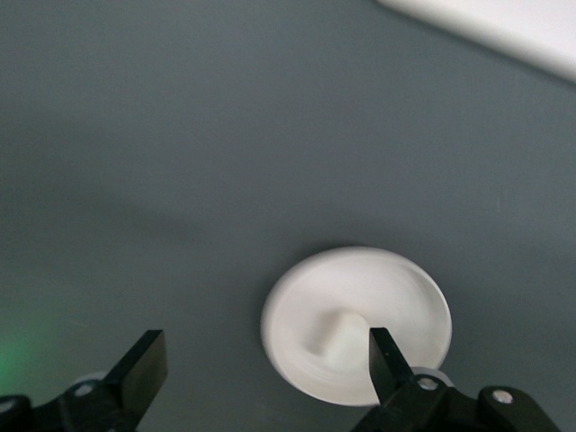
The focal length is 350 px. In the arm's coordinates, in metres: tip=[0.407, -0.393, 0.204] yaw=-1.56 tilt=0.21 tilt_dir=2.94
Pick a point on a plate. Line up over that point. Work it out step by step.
Plate: pixel (395, 297)
Going straight down, the gripper lands at: (289, 220)
Offset right in the picture ≈ 0.116 m
Offset up in the picture ≈ -0.088 m
Picture right, in the arm's axes = (cos(yaw), sin(yaw)) = (cos(-1.56), sin(-1.56)) = (0.011, -1.000)
Picture up, in the arm's axes = (-sin(yaw), cos(yaw)) = (1.000, 0.011)
Move = offset right × picture right + offset up × picture up = 0.116 × (0.011, -1.000) + (-0.088) × (1.000, 0.011) = (-0.087, -0.117) m
New position = tip + move = (0.407, -0.393) + (-0.087, -0.117) = (0.320, -0.510) m
Length of the move = √((-0.087)² + (-0.117)²) = 0.146 m
Lined up before the move (within 0.02 m)? 0.146 ≥ 0.02, so no
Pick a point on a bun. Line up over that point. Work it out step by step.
Bun: pixel (335, 337)
Going straight down, the gripper lands at: (289, 220)
Offset right in the picture ≈ 0.050 m
Offset up in the picture ≈ -0.142 m
Picture right, in the arm's axes = (cos(yaw), sin(yaw)) = (cos(-1.56), sin(-1.56)) = (0.011, -1.000)
Picture up, in the arm's axes = (-sin(yaw), cos(yaw)) = (1.000, 0.011)
Move = offset right × picture right + offset up × picture up = 0.050 × (0.011, -1.000) + (-0.142) × (1.000, 0.011) = (-0.141, -0.052) m
New position = tip + move = (0.407, -0.393) + (-0.141, -0.052) = (0.266, -0.445) m
Length of the move = √((-0.141)² + (-0.052)²) = 0.150 m
Lined up before the move (within 0.02 m)? 0.150 ≥ 0.02, so no
